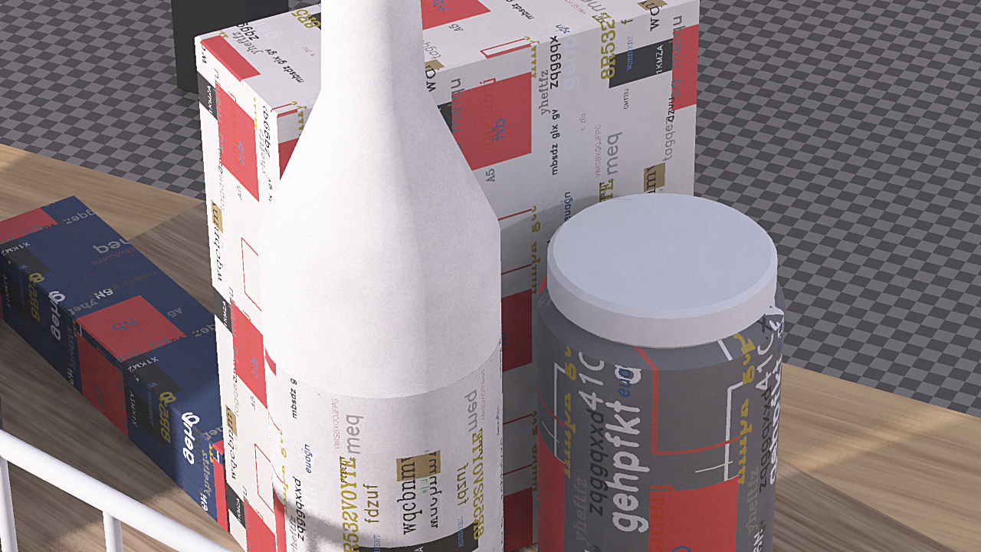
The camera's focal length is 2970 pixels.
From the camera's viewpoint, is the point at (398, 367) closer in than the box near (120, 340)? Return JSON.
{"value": true}
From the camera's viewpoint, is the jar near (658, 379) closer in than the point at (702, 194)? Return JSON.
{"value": true}
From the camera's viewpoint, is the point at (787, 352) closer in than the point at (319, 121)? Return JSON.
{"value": false}
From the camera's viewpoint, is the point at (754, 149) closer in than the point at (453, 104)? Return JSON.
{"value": false}
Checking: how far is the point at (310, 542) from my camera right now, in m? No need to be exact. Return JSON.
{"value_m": 0.96}
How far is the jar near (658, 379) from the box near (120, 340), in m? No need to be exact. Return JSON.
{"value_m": 0.27}
